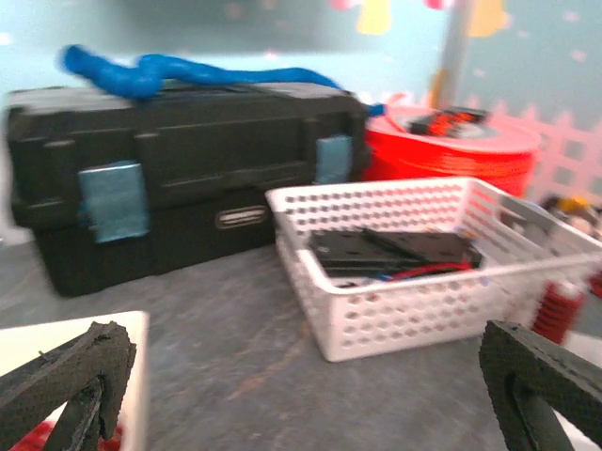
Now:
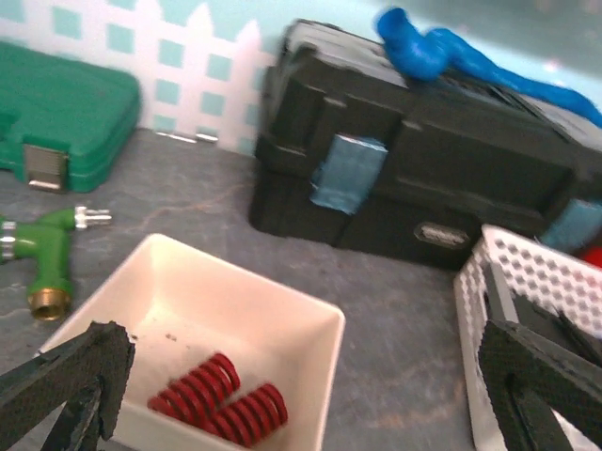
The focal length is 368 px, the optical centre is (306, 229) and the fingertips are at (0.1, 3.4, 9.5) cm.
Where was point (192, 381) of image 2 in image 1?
out of view
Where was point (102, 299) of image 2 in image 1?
out of view
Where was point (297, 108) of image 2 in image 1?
[27, 163]
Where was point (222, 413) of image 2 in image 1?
out of view
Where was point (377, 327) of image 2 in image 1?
[217, 317]
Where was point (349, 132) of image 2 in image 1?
[92, 164]
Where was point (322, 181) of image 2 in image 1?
[93, 219]
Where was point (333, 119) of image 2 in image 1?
[67, 159]
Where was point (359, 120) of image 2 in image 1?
[95, 150]
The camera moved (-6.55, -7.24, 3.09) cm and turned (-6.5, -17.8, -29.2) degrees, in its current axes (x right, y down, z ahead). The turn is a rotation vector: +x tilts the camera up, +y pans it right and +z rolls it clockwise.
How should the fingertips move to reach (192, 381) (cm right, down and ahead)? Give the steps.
In image 1: out of view, so can't triangulate
Depth by eye ≈ 22.7 cm
Right of the camera = (x - centre x) × depth / focal length = (192 - 306) × 22.7 / 368 = -7.0 cm
Down from the camera = (y - centre y) × depth / focal length = (381 - 229) × 22.7 / 368 = 9.4 cm
Offset = (right, down, depth) - fingertips = (-7.0, 9.4, 22.7) - (0.1, 3.4, 9.5) = (-7.1, 6.0, 13.2) cm
If I closed now, would that point be between the fingertips? no
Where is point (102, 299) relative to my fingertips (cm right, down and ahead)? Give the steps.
In image 1: out of view, so can't triangulate
Depth by eye ≈ 21.5 cm
Right of the camera = (x - centre x) × depth / focal length = (102 - 306) × 21.5 / 368 = -11.9 cm
Down from the camera = (y - centre y) × depth / focal length = (299 - 229) × 21.5 / 368 = 4.1 cm
Offset = (right, down, depth) - fingertips = (-11.9, 4.1, 21.5) - (0.1, 3.4, 9.5) = (-12.0, 0.7, 12.0) cm
If I closed now, would that point be between the fingertips? no
